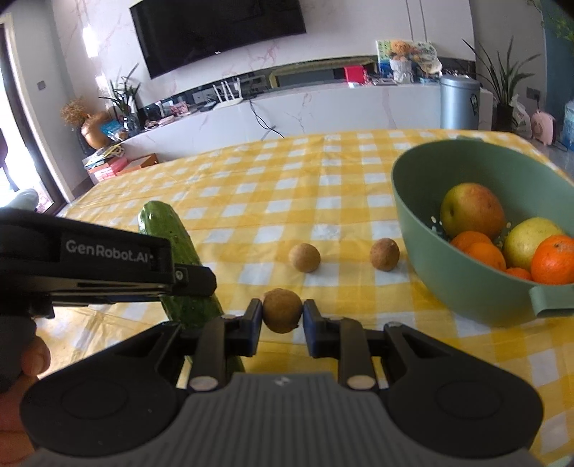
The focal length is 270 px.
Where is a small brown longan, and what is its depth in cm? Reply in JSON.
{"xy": [385, 253], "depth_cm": 21.1}
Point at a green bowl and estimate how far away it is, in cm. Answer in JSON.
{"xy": [479, 292], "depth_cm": 12.2}
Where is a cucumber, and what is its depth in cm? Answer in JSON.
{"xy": [158, 219], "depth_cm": 15.9}
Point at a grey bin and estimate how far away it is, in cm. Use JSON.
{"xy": [459, 91], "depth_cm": 102.8}
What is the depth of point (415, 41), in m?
1.228
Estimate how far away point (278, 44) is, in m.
1.447
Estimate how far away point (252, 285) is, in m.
0.243
